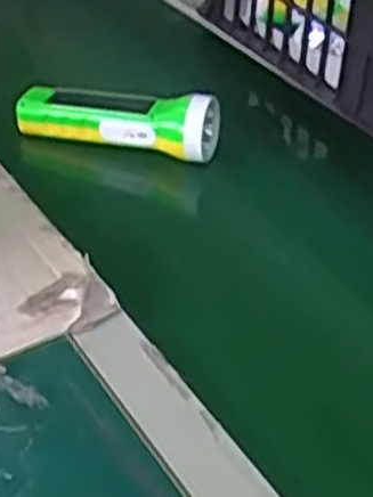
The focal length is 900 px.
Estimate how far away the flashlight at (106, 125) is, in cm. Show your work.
Endpoints: (15, 109), (219, 130)
Physical span: about 17.2 cm
Span in pixels = sqrt((219 - 15)^2 + (130 - 109)^2) = 205 px
Depth = focal length * physical span / span in pixels = 900 * 17.2 / 205 = 75.5 cm
